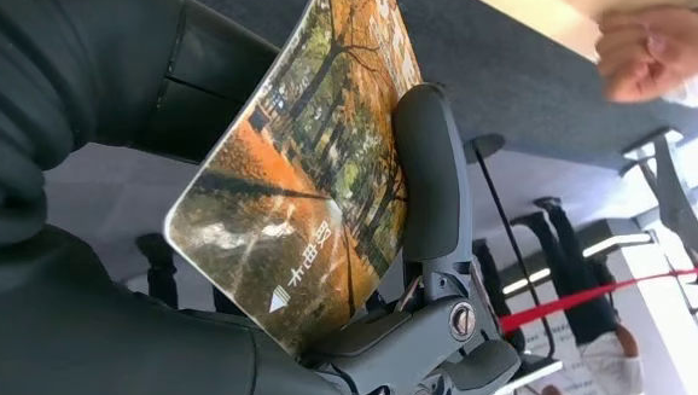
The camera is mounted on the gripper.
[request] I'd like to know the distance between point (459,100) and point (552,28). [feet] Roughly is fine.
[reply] 5 ft
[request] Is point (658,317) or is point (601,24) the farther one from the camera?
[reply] point (658,317)
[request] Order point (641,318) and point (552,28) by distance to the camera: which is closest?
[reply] point (552,28)
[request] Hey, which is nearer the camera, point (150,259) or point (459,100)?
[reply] point (459,100)
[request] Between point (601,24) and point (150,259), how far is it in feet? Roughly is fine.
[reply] 8 ft
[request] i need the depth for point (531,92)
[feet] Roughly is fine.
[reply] 7 ft
